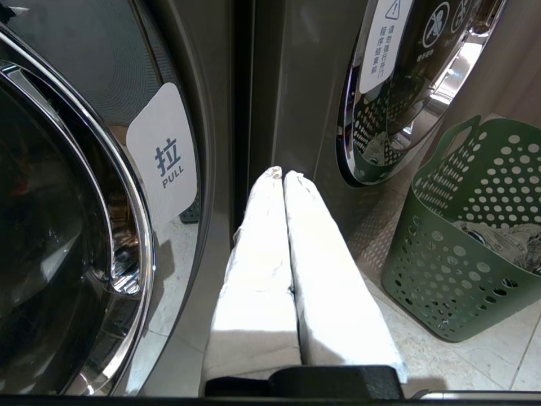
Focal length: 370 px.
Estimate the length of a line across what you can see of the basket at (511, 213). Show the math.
Physical size ≈ 44.3 cm
Edge pixels: (468, 338), (540, 130)
Apparent size = √((540 − 468)² + (338 − 130)²) = 220 px
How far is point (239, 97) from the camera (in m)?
0.336
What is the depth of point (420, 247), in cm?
65.1
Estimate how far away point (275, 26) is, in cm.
29.3
